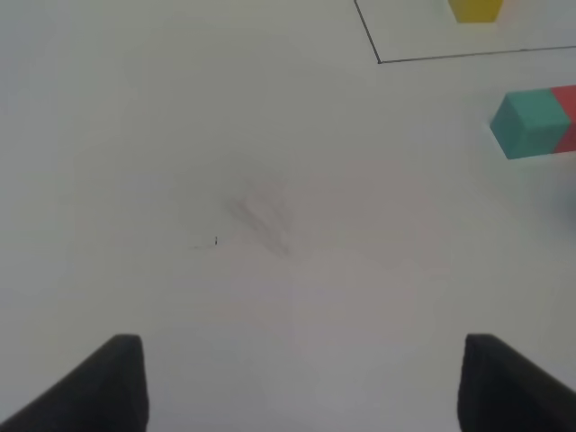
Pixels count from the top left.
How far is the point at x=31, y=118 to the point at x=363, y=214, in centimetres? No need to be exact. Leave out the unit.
29
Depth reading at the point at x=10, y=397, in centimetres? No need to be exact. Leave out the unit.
33
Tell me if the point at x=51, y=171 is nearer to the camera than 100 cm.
Yes.
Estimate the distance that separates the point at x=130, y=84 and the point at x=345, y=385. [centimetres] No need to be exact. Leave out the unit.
32
